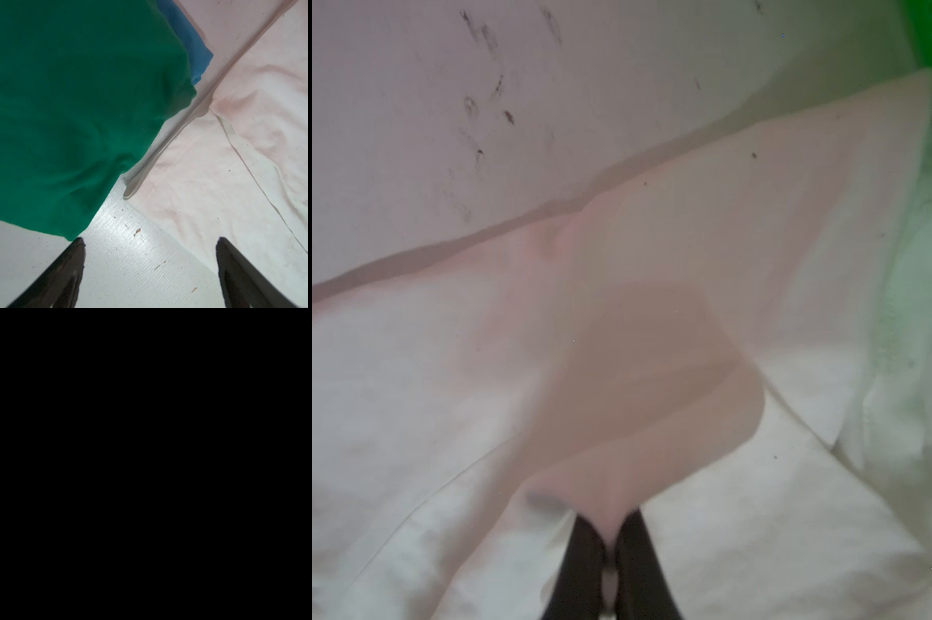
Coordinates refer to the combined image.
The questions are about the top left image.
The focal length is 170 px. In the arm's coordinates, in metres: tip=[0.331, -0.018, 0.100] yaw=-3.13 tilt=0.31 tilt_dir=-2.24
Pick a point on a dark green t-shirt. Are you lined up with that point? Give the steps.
Dark green t-shirt: pixel (22, 105)
Where the gripper would land: (132, 188)
Error right in the image ≈ -0.070 m
Error up in the image ≈ 0.073 m
Image right, in the arm's axes = (cos(yaw), sin(yaw)) = (cos(-3.13), sin(-3.13)) = (-1.000, -0.012)
Image up, in the arm's axes = (-sin(yaw), cos(yaw)) = (0.012, -1.000)
Move = error right · image right + error up · image up = -0.070 · (-1.000, -0.012) + 0.073 · (0.012, -1.000) = (0.071, -0.072) m
Target = tip + move = (0.331, -0.018) + (0.071, -0.072) = (0.402, -0.090) m
Length of the move = √(0.071² + (-0.072)²) = 0.101 m
Lined up (within 0.02 m)? 0.101 ≥ 0.02, so no
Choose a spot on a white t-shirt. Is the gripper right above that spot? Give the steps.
White t-shirt: pixel (277, 159)
Where the gripper would land: (132, 188)
Error right in the image ≈ 0.174 m
Error up in the image ≈ 0.015 m
Image right, in the arm's axes = (cos(yaw), sin(yaw)) = (cos(-3.13), sin(-3.13)) = (-1.000, -0.012)
Image up, in the arm's axes = (-sin(yaw), cos(yaw)) = (0.012, -1.000)
Move = error right · image right + error up · image up = 0.174 · (-1.000, -0.012) + 0.015 · (0.012, -1.000) = (-0.174, -0.017) m
Target = tip + move = (0.331, -0.018) + (-0.174, -0.017) = (0.157, -0.035) m
Length of the move = √((-0.174)² + (-0.017)²) = 0.175 m
Lined up (within 0.02 m)? 0.175 ≥ 0.02, so no
